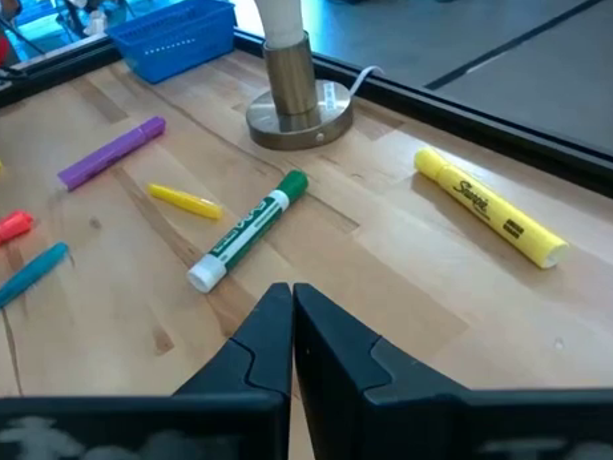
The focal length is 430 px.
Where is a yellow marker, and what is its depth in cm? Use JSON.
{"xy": [544, 247], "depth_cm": 23.6}
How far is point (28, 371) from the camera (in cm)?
25.9
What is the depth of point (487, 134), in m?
0.33
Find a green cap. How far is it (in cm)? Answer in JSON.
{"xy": [293, 184], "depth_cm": 32.2}
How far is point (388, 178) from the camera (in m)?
0.33
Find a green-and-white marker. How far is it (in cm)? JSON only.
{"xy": [220, 261], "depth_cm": 27.6}
